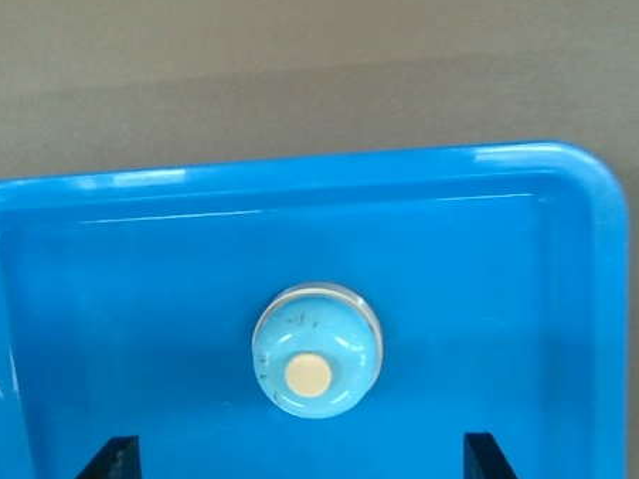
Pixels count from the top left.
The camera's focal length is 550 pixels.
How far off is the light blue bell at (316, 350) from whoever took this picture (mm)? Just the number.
239
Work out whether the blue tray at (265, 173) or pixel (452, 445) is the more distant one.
pixel (452, 445)
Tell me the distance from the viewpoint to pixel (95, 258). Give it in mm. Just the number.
287
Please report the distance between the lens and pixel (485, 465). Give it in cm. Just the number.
12.7
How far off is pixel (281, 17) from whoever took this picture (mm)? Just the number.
261
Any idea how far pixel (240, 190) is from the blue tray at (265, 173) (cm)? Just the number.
1.4
